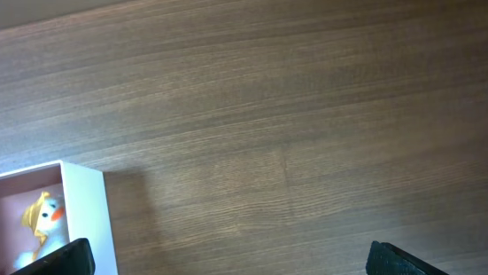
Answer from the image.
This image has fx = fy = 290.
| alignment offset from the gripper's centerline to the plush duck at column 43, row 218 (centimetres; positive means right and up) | (-23.2, -14.6) |
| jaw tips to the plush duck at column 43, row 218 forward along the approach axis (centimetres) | 20.0 |
